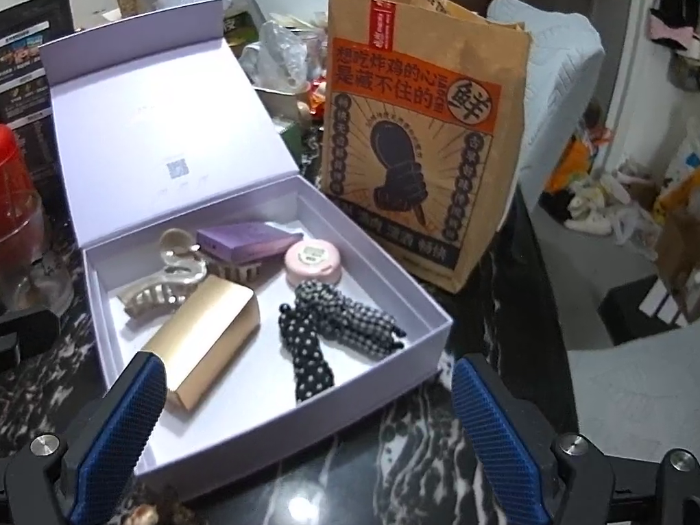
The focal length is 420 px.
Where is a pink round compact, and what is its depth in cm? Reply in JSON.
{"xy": [312, 258], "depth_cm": 36.6}
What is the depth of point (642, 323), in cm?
100.1
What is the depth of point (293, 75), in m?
0.524
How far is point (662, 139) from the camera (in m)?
1.456
